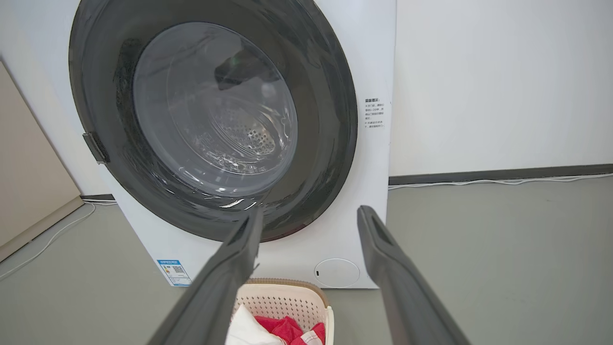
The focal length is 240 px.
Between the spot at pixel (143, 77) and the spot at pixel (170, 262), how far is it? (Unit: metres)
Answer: 0.430 m.
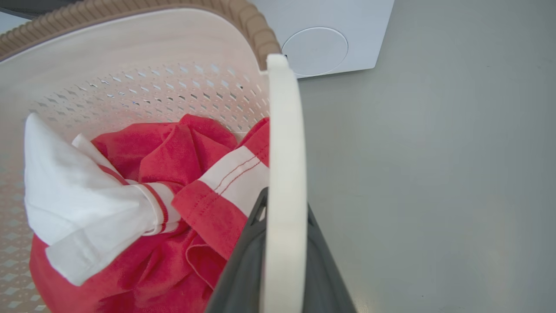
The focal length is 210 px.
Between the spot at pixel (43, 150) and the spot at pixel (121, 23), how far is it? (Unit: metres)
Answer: 0.094 m.
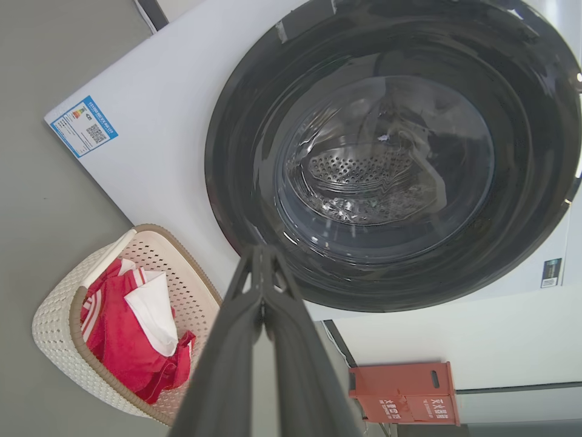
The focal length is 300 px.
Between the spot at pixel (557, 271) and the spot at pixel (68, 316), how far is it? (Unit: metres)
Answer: 0.731 m.
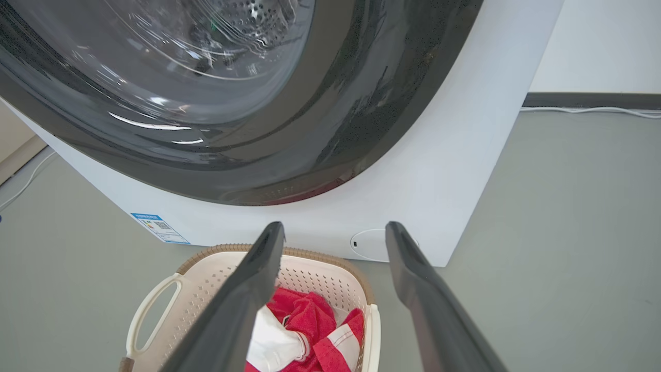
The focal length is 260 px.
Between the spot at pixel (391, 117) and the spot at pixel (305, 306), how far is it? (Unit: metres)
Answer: 0.286 m.
